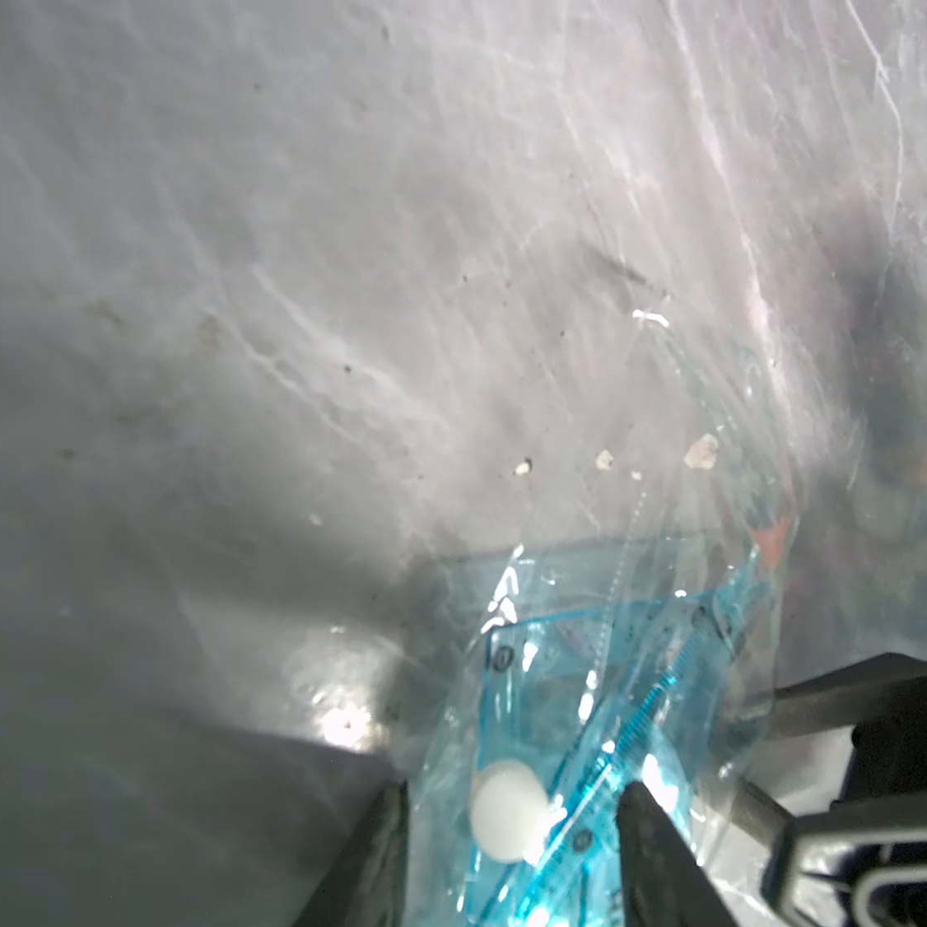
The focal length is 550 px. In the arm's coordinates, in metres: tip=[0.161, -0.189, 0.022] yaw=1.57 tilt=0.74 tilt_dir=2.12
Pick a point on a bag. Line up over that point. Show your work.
Bag: at (554, 726)
Spot straight below the gripper: (494, 784)
Error right in the picture ≈ 0.015 m
Error up in the picture ≈ 0.005 m
Picture right, in the arm's axes = (cos(yaw), sin(yaw)) = (cos(1.57), sin(1.57)) = (0.001, 1.000)
Picture up, in the arm's axes = (-sin(yaw), cos(yaw)) = (-1.000, 0.001)
Move = error right × picture right + error up × picture up = 0.015 × (0.001, 1.000) + 0.005 × (-1.000, 0.001) = (-0.005, 0.015) m
Goal = tip + move = (0.161, -0.189) + (-0.005, 0.015) = (0.156, -0.174) m
Distance to move = √((-0.005)² + 0.015²) = 0.016 m
Lined up already (within 0.02 m)? 0.016 < 0.02, so yes
